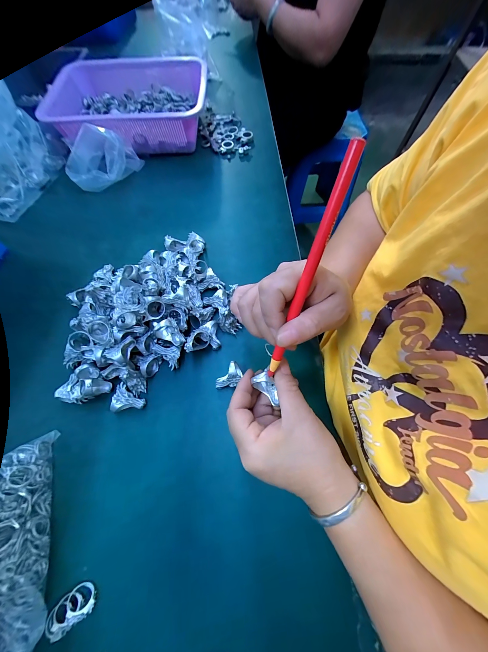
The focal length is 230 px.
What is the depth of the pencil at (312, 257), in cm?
16.4
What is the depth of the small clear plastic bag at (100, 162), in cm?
41.3
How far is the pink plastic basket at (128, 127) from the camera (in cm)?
45.2
